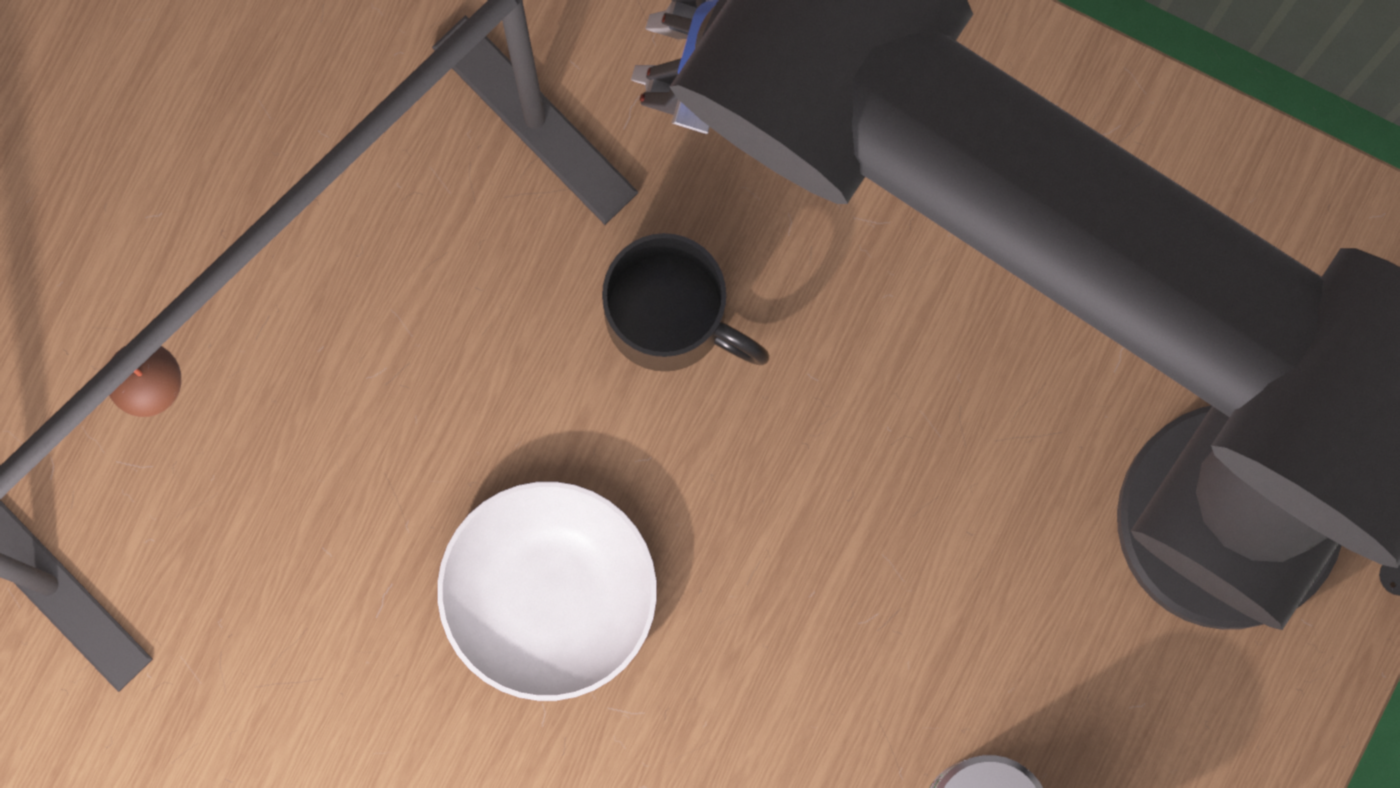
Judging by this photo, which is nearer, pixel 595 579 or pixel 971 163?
pixel 971 163

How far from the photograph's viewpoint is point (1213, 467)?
8.942 ft

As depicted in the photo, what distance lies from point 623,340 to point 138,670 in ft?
1.239

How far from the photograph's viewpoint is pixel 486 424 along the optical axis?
3.037 meters

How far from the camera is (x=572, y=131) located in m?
3.043

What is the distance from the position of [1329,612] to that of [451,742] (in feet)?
1.857

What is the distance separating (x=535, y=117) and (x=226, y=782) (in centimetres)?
46.6

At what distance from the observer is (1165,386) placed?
9.976 feet

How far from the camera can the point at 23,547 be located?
301.7 cm

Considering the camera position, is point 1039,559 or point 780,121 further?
point 1039,559

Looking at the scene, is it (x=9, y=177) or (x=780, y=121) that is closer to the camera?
(x=780, y=121)

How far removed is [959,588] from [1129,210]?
723 mm

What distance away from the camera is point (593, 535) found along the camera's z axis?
9.909ft

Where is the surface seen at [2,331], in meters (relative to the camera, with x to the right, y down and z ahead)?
(-0.447, -0.040, 3.042)

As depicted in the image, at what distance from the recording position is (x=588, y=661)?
3.010 m

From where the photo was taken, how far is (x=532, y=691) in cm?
299.1

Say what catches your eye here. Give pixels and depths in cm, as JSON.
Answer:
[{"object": "bowl", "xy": [546, 591], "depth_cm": 302.3}]

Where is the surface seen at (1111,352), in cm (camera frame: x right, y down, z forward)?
(26.4, -2.7, 304.3)
